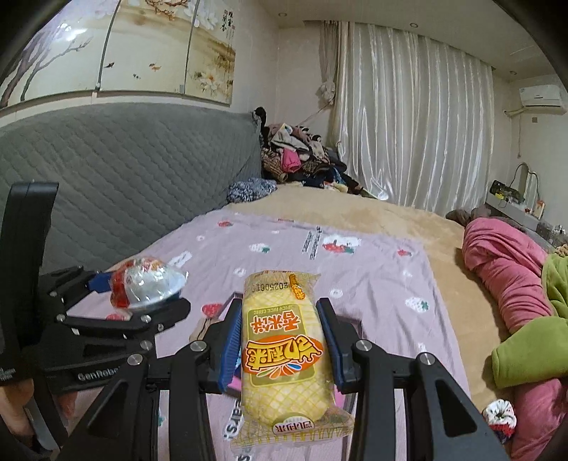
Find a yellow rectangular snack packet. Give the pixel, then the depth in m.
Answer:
[284, 351], 0.087 m

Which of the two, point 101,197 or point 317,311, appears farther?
point 101,197

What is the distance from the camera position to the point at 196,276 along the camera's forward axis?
1.946 ft

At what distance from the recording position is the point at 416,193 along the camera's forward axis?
2.21 m

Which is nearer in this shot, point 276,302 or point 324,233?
point 276,302

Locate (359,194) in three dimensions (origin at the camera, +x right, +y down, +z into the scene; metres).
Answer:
(0.803, -0.565, 2.137)

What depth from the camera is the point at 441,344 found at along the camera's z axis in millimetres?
380

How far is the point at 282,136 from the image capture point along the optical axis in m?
1.84

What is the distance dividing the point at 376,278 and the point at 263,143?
1.59m

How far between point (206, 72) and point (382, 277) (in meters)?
1.64

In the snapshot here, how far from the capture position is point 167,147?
0.81 meters

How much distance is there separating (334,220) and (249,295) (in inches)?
39.49

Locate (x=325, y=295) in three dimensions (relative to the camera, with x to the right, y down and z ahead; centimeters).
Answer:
(11.0, 12.1, 54.4)

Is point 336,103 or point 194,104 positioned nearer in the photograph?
point 194,104

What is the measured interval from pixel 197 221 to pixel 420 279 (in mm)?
906

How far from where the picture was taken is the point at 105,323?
9.3 cm

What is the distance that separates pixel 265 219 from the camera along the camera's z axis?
0.97 metres

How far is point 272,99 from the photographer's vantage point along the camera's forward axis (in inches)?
87.24
